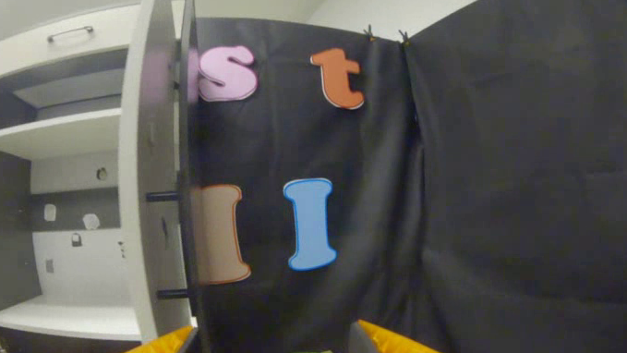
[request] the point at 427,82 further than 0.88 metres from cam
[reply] yes
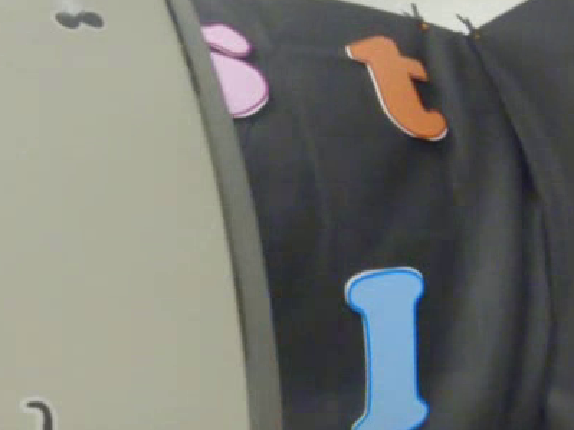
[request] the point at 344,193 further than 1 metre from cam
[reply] no
